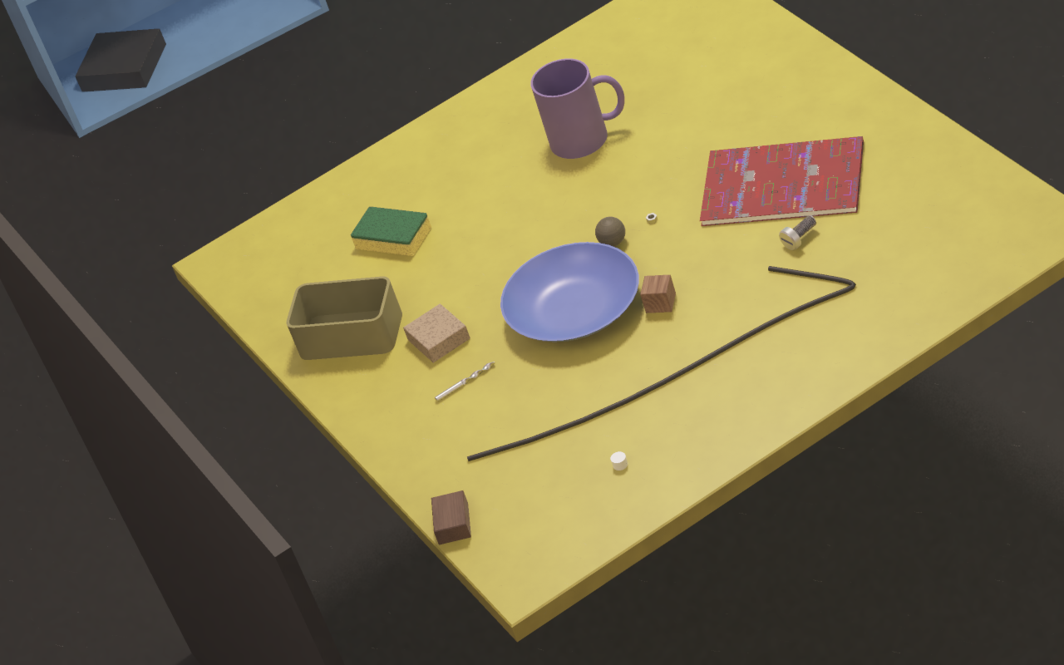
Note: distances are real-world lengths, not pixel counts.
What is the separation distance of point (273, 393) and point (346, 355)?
1029mm

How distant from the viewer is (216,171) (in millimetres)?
5056

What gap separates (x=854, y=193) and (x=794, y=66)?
0.998ft

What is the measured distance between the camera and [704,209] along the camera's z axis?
3.59m

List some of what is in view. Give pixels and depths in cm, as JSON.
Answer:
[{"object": "bolt", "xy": [796, 233], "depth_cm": 348.3}, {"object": "book", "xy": [782, 181], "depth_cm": 358.8}]

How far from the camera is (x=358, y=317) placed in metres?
3.61

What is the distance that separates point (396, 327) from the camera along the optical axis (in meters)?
3.57

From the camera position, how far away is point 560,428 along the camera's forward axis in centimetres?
336.3

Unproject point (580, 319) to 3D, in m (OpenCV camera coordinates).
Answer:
(0.062, -0.016, 3.500)

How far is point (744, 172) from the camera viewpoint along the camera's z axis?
3621mm

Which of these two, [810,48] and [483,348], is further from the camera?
[810,48]

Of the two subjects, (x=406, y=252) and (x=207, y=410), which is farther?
(x=207, y=410)

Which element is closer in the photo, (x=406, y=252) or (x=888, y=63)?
(x=406, y=252)

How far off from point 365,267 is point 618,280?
37.2cm

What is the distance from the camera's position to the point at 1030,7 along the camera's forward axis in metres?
4.82

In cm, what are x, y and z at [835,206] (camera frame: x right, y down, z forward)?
(39.0, -16.2, 352.7)

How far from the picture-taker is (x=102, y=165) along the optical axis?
5.16 meters

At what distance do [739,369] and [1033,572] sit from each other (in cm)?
75.7
